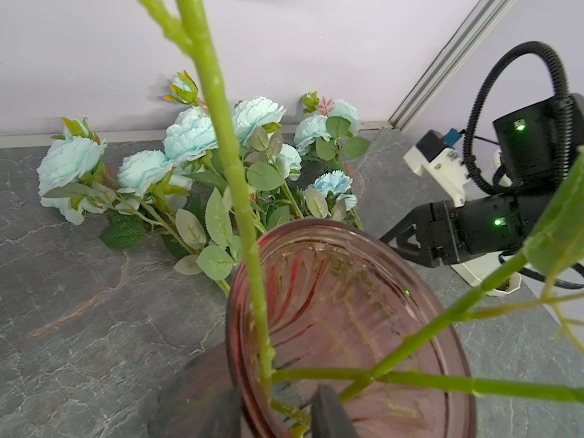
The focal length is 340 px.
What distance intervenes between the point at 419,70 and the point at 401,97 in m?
0.058

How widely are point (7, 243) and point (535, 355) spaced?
67.6 centimetres

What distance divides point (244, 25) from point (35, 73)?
237mm

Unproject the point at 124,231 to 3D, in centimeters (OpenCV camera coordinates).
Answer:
(-16.7, 1.1, 32.4)

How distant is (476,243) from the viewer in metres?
0.331

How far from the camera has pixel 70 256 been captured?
0.967ft

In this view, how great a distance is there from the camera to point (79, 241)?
0.305m

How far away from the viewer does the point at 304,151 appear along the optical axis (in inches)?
19.45

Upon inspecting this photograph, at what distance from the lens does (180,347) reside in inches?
11.65

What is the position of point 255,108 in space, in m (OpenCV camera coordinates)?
(-0.043, -0.119, 0.385)

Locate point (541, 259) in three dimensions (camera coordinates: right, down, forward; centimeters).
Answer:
(8.6, 1.3, 12.4)

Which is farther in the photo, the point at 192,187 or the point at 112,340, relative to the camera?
the point at 192,187

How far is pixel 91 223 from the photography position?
0.320m

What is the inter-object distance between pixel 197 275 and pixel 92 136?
0.586ft

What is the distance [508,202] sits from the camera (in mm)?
315

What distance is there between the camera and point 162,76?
401mm

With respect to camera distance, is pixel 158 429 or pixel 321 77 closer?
pixel 158 429

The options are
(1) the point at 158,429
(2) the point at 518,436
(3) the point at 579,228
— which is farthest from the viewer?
(2) the point at 518,436

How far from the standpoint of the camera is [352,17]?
50.2 cm

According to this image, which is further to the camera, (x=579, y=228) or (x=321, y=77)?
(x=321, y=77)

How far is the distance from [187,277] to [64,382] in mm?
129

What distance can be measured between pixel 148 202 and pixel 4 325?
14.8cm

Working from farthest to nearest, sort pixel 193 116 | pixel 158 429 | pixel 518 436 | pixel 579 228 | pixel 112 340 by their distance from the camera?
pixel 518 436 → pixel 193 116 → pixel 112 340 → pixel 158 429 → pixel 579 228
